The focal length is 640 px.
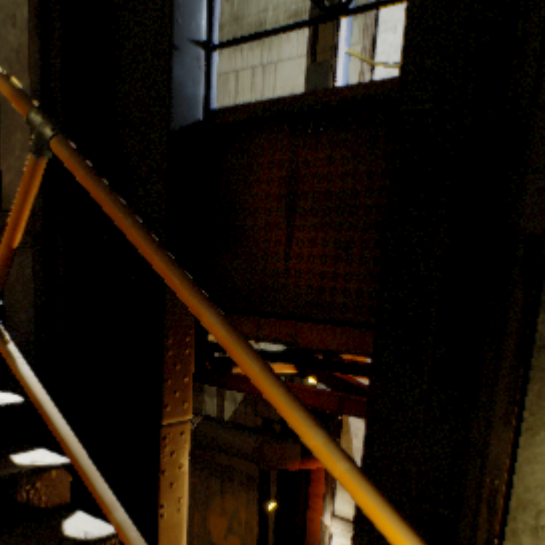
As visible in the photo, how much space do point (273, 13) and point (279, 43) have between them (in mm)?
478

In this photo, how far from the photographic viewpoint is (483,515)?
6.41ft

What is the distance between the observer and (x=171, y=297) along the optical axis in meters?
3.45

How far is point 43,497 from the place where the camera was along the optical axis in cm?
280

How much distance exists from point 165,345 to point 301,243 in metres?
0.89

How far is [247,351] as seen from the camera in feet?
6.80

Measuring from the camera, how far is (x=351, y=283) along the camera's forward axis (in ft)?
10.2

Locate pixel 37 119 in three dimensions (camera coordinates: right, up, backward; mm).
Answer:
(-993, 611, -2781)

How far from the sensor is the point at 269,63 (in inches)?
439

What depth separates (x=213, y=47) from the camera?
149 inches

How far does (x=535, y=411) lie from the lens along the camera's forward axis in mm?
1948

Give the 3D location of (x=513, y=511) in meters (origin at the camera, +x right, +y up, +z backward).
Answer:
(0.75, -0.75, -1.96)

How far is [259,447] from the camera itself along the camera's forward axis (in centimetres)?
994

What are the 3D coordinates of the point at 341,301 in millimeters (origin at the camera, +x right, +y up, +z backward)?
(317, -165, -3139)
